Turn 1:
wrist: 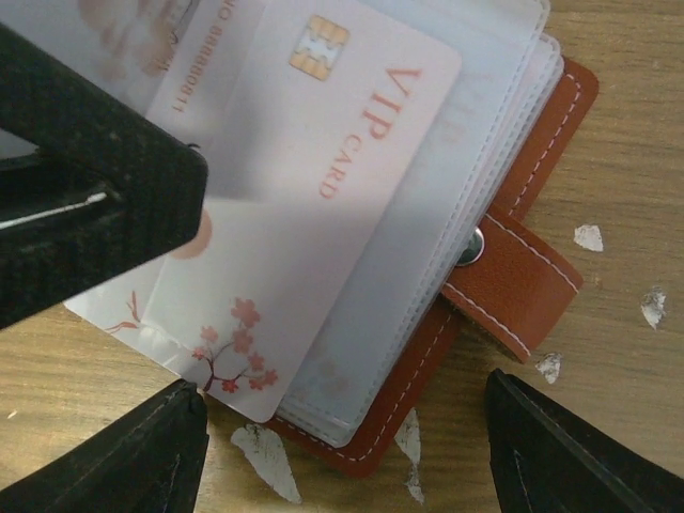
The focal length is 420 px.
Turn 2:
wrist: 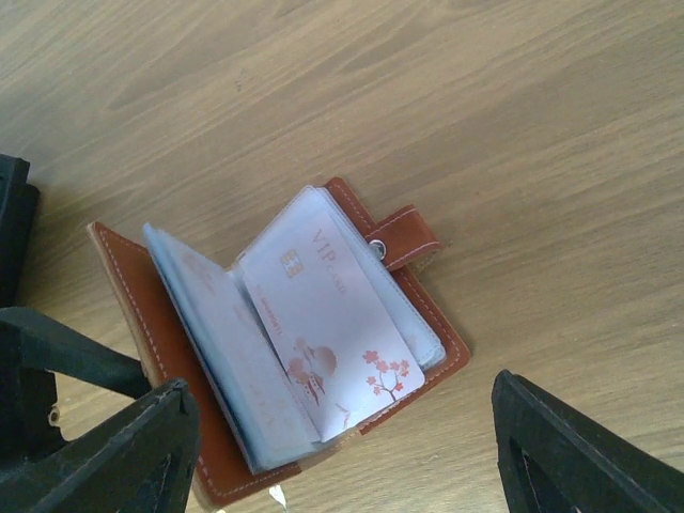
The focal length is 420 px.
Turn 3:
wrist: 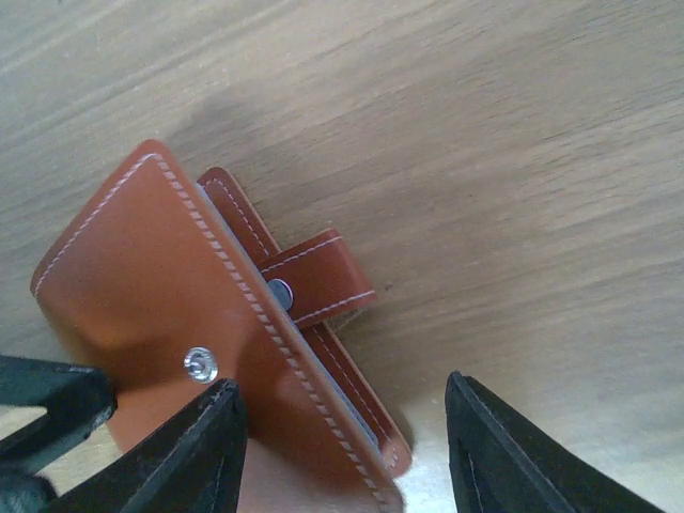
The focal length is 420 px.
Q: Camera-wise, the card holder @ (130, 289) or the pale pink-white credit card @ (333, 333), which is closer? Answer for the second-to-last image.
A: the card holder
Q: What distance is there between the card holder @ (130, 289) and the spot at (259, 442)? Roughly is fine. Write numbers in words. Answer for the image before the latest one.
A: six centimetres
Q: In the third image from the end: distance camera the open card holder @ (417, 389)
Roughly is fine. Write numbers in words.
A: nine centimetres
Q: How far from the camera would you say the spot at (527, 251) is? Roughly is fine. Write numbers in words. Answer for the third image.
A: eleven centimetres
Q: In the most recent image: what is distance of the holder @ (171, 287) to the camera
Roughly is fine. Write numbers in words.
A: ten centimetres
